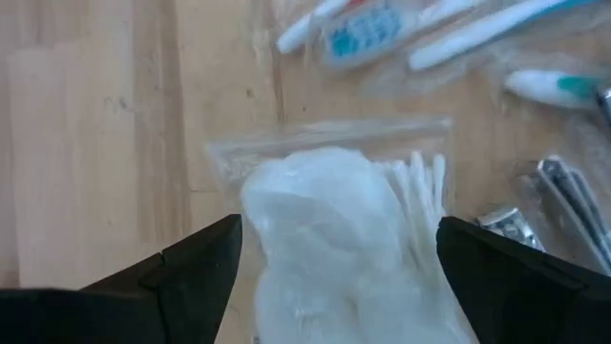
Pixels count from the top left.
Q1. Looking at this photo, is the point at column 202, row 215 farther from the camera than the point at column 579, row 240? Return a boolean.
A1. True

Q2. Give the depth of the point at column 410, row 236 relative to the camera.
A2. 12.2 centimeters.

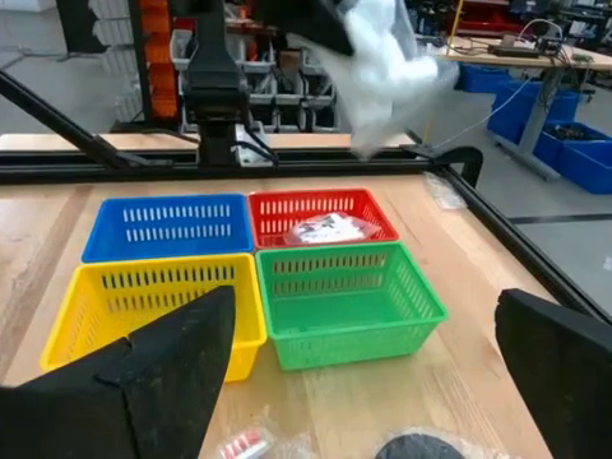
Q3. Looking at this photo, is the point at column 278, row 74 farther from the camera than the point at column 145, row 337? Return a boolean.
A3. True

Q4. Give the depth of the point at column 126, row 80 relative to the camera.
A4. 247.0 centimeters.

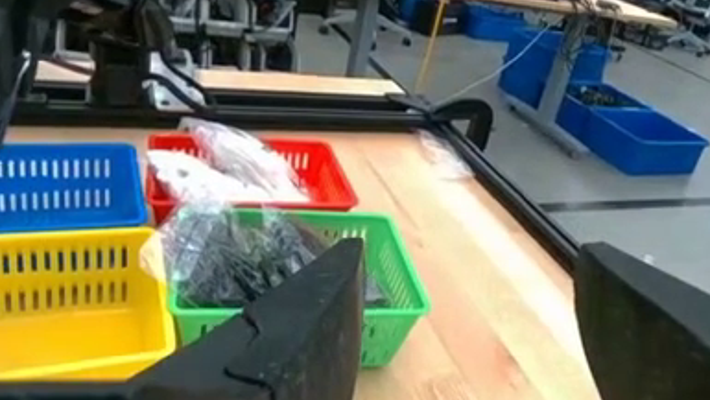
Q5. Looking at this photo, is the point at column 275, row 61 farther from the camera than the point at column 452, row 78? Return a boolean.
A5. False

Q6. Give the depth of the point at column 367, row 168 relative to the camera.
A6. 63.4 centimeters.

